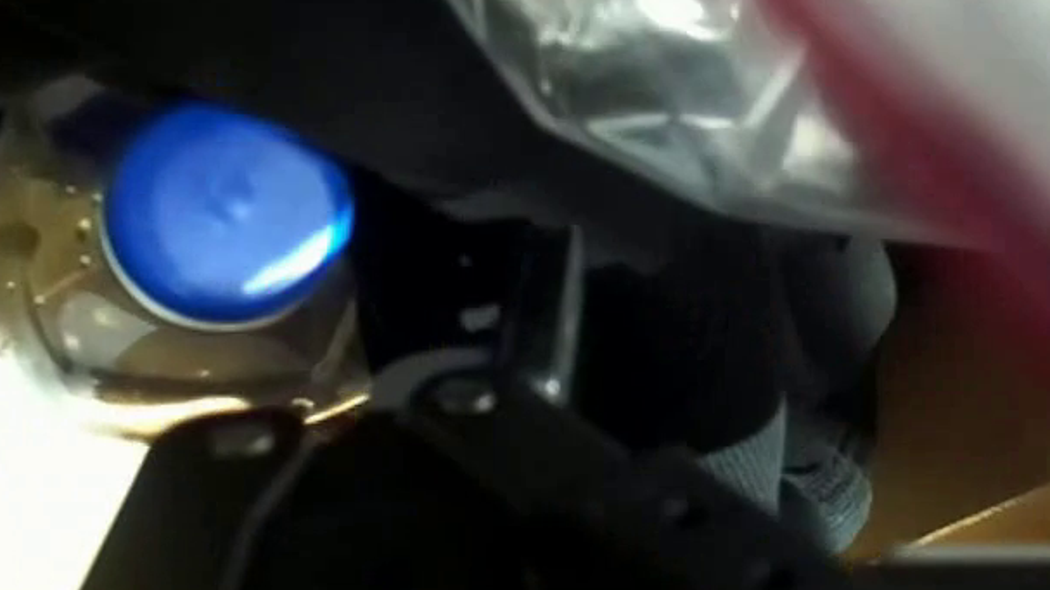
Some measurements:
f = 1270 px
[request] Does the round blue cap surpass 60 millimetres in width?
[reply] nope
